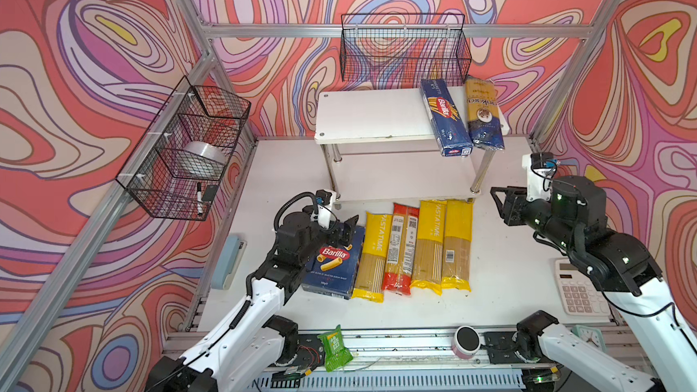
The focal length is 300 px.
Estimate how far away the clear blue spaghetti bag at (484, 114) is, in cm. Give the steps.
True size ≈ 8.6 cm
Opposite edges: (468, 117), (499, 112)
Size in the image = √((499 - 468)² + (117 - 112)²) = 31 px
Distance = focal length · true size / size in the image = 300 · 8.6 / 31 = 83.2 cm
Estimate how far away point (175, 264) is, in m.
0.790
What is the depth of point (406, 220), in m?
0.962
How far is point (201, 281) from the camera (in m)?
0.912
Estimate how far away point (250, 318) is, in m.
0.496
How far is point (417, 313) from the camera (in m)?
0.837
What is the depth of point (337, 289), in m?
0.779
